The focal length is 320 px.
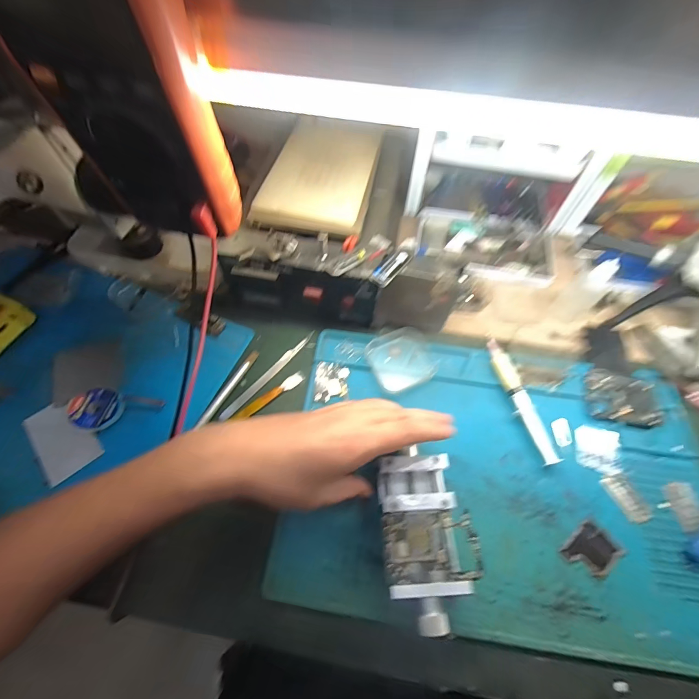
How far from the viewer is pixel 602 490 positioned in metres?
0.29

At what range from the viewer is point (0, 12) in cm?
14.0

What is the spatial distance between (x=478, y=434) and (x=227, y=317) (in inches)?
11.75

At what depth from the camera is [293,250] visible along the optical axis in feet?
1.03

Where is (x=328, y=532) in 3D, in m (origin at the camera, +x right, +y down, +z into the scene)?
(-0.018, 0.154, 0.272)

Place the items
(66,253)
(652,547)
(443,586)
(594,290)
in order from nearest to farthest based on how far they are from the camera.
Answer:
(443,586) → (652,547) → (594,290) → (66,253)

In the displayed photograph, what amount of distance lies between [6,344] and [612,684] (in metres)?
0.61

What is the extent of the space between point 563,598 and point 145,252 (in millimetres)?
541

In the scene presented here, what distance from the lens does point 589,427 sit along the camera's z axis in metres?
0.32

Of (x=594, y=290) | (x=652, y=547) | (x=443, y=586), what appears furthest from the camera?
(x=594, y=290)

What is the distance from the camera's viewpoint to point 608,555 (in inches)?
10.48

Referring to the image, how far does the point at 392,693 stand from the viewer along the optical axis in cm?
36.4

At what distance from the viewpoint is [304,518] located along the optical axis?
0.902 ft

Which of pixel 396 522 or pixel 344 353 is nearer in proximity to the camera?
pixel 396 522

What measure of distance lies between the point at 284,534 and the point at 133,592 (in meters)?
0.12

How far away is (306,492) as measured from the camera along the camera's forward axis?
21.6 centimetres

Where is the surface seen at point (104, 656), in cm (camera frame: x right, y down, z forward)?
(-63.4, 79.5, 83.7)

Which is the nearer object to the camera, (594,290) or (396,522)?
(396,522)

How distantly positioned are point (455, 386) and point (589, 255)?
0.885ft

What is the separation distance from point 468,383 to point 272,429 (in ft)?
0.70

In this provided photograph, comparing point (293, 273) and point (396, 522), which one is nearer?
point (396, 522)

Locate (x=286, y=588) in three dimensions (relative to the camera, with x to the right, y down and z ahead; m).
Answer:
(-0.049, 0.186, 0.251)

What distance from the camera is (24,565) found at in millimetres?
181
